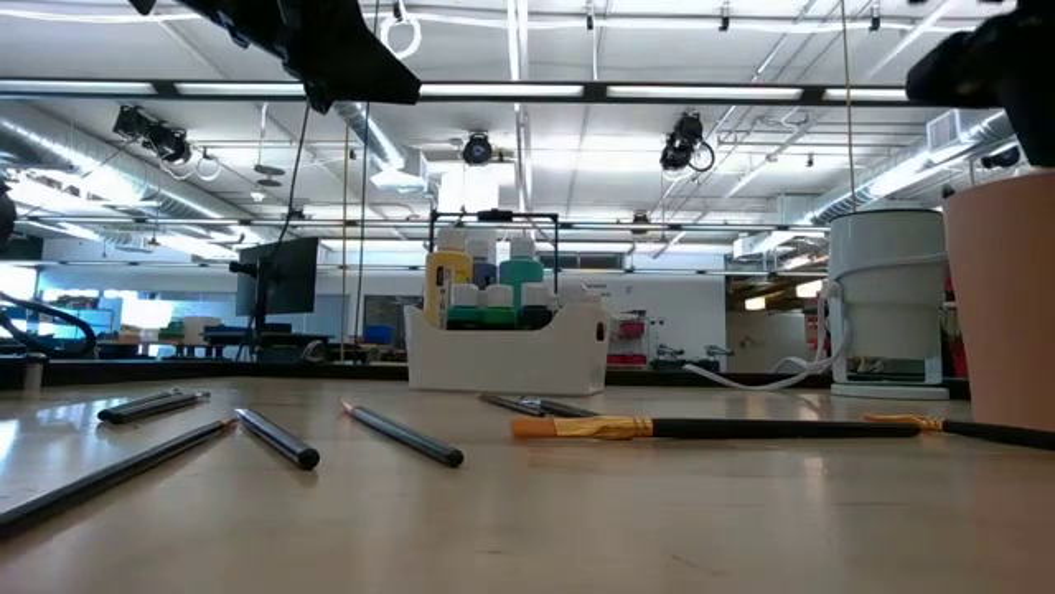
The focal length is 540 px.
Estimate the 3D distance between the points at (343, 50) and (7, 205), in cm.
28.4
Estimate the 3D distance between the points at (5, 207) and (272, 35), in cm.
24.2
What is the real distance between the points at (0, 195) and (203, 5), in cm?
21.2
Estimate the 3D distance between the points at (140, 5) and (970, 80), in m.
0.56
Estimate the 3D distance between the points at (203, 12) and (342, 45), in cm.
10.6
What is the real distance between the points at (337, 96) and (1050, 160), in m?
0.47
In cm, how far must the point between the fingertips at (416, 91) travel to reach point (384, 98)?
2.8
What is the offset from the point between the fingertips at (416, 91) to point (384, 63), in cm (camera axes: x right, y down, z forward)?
-1.9, -1.1, -2.8
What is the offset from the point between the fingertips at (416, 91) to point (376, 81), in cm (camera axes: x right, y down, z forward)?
-2.6, 0.1, -2.4
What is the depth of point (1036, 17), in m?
0.29
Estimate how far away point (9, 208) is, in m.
0.41
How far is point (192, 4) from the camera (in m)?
0.40
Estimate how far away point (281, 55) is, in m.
0.42
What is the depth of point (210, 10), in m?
0.40
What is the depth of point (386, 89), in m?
0.45
